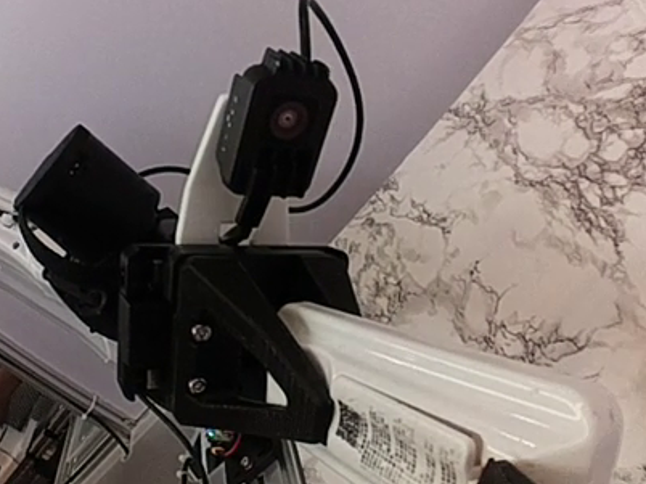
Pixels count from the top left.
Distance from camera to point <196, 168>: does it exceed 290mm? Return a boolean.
False
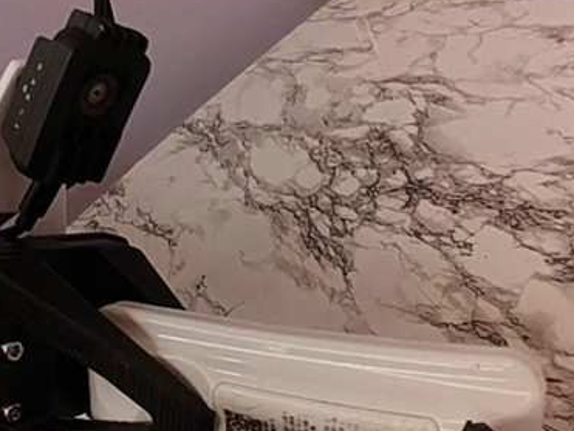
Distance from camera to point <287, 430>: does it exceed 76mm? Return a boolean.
True
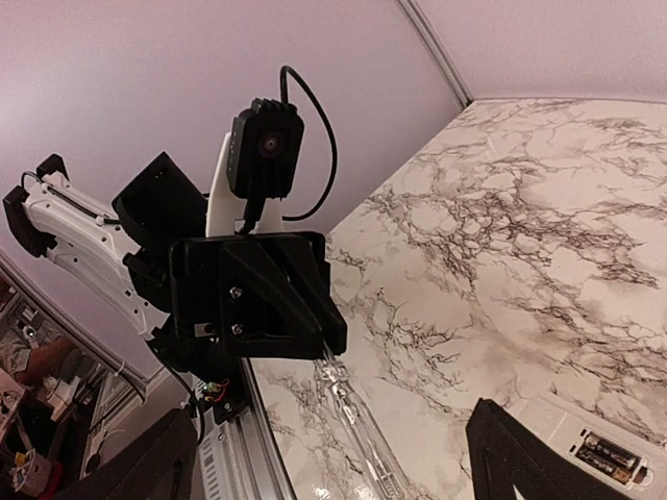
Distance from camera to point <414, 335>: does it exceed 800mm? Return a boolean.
False
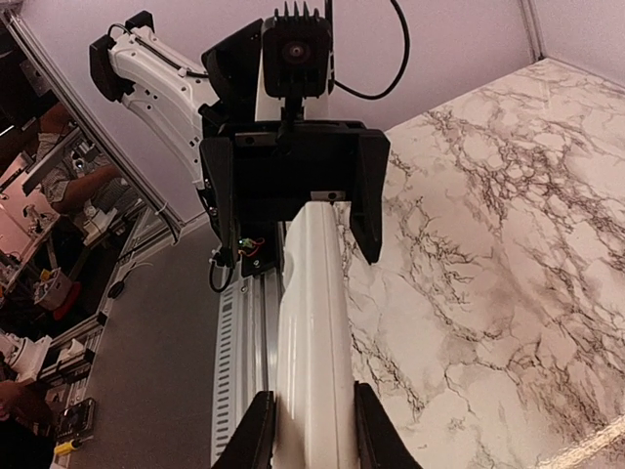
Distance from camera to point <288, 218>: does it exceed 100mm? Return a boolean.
True
